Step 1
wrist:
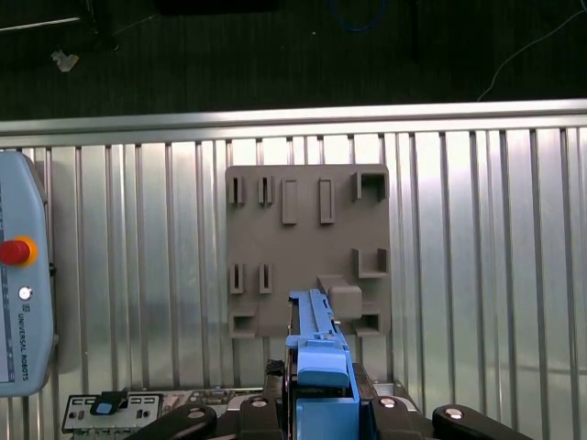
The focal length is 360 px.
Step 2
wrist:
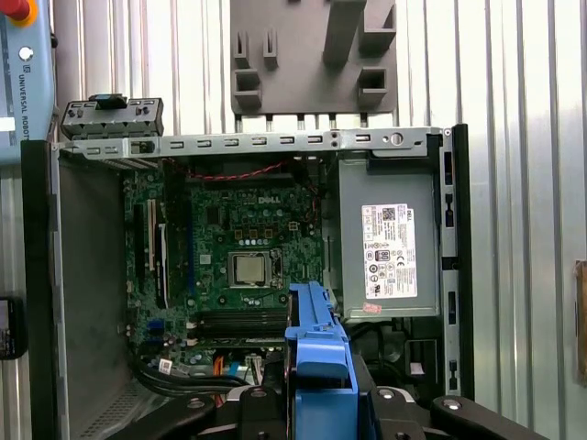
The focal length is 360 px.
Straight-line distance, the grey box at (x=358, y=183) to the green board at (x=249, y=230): 18.2 cm.
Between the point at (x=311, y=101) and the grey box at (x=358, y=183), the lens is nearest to the grey box at (x=358, y=183).
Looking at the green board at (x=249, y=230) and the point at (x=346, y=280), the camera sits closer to the point at (x=346, y=280).
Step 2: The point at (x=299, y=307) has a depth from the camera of 19.3 cm.
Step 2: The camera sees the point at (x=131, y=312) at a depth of 44.1 cm.
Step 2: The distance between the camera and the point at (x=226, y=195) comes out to 44.1 cm.
